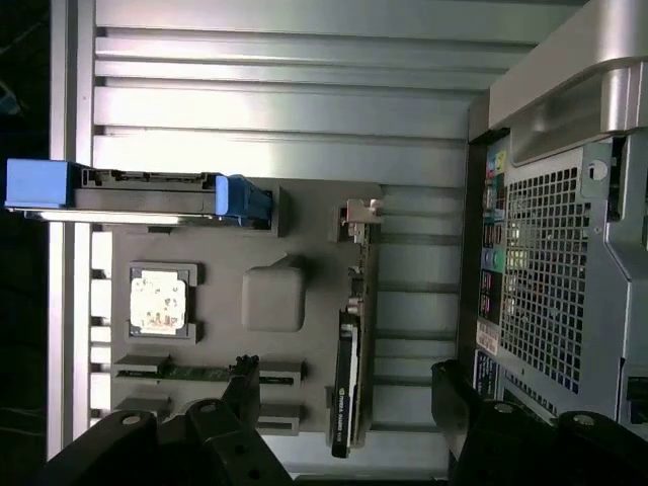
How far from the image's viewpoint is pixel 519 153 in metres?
0.261

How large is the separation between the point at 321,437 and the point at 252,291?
0.210m

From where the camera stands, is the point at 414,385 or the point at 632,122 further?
the point at 414,385

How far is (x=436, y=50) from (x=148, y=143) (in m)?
0.249

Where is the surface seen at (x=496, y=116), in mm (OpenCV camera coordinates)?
(114, -86, 259)

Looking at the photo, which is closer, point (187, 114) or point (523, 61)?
point (523, 61)

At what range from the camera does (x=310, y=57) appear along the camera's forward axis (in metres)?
0.323

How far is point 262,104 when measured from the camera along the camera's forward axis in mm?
325

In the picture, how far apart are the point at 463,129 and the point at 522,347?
0.581 feet

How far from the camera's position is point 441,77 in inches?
12.68

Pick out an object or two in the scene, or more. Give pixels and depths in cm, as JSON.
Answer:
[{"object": "gpu", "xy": [355, 323], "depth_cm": 25.5}]

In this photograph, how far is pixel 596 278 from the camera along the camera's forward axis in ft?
0.586

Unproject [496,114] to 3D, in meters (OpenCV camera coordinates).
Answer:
(0.114, -0.087, 0.259)

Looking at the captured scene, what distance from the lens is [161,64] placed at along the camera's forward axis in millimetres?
326

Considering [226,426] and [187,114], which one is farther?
[187,114]

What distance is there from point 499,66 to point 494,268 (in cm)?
16.7

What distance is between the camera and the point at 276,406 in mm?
325

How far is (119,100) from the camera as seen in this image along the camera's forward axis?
1.073 ft
